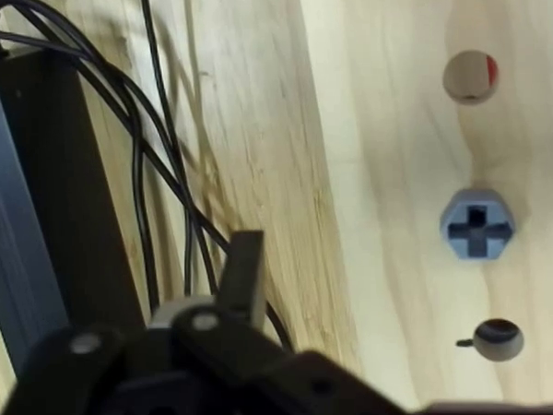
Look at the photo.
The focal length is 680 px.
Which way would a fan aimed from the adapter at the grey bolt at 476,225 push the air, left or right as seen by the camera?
right
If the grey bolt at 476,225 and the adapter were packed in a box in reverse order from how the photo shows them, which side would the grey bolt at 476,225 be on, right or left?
left
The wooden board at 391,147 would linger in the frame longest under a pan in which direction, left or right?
right
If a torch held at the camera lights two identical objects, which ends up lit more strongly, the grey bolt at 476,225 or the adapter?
the grey bolt
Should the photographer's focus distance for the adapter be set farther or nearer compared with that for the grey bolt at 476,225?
farther
